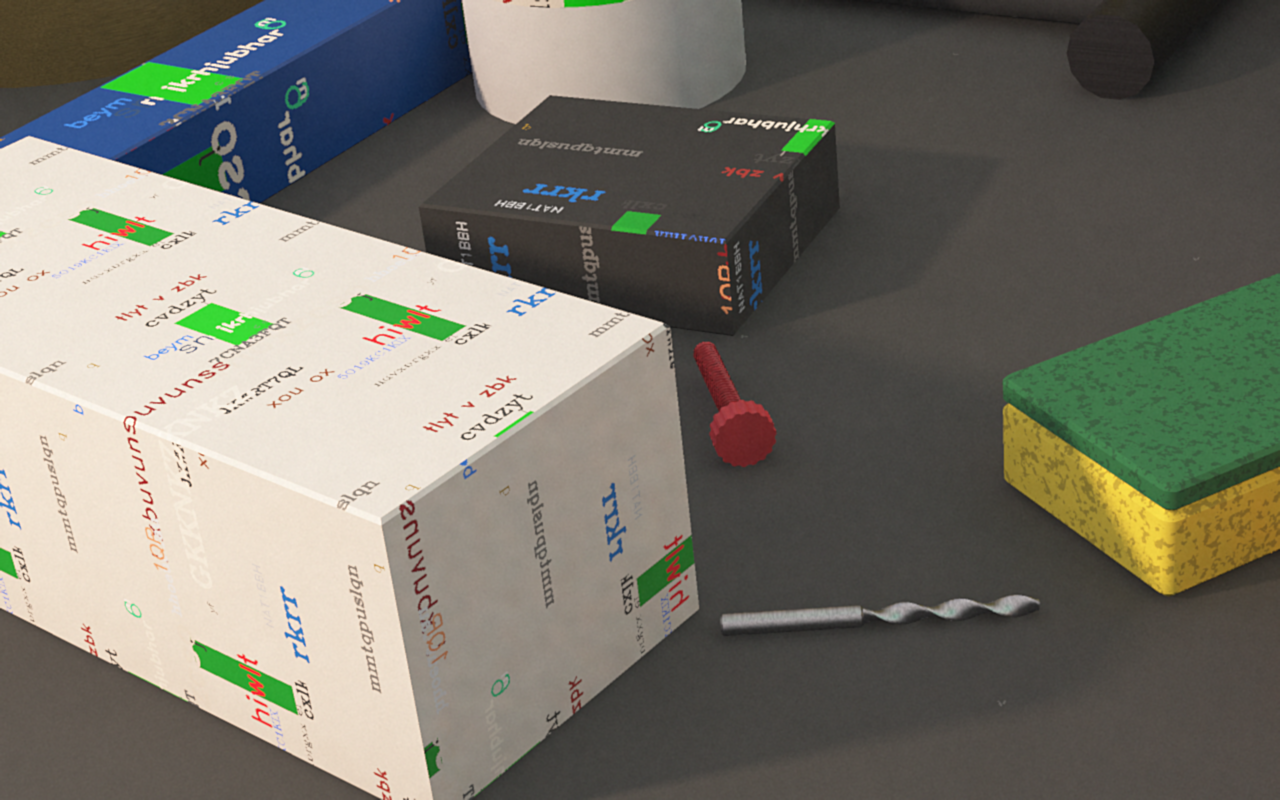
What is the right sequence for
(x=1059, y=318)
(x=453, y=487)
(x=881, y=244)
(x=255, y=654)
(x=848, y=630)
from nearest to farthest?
(x=453, y=487) → (x=255, y=654) → (x=848, y=630) → (x=1059, y=318) → (x=881, y=244)

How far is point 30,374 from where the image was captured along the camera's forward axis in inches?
16.80

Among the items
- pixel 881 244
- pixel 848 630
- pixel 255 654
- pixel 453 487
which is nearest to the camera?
pixel 453 487

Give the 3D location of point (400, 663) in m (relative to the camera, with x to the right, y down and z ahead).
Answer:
(-0.042, 0.046, 0.385)

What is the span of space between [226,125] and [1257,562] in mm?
325

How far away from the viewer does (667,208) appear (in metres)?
0.559

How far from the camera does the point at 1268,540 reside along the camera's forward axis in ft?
1.467

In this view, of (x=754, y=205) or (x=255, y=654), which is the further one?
(x=754, y=205)

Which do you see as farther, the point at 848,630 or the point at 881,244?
the point at 881,244

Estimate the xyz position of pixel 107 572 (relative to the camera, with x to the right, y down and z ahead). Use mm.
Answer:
(-106, 34, 440)

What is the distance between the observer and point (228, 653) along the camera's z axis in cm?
42.3

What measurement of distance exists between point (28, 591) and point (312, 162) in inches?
9.13

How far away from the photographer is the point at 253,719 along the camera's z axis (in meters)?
0.429

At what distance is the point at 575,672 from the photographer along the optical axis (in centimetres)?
42.5

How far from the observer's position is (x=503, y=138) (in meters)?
0.608

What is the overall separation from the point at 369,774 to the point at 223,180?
0.271 meters

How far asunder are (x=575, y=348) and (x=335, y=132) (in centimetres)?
28.1

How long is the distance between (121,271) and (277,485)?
10.0 cm

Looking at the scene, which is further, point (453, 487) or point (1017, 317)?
point (1017, 317)

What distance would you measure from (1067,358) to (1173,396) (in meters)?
0.027

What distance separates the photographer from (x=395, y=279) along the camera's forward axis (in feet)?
1.466

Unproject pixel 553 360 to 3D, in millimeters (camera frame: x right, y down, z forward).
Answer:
(-16, -7, 411)

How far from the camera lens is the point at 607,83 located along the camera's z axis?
66.7 centimetres
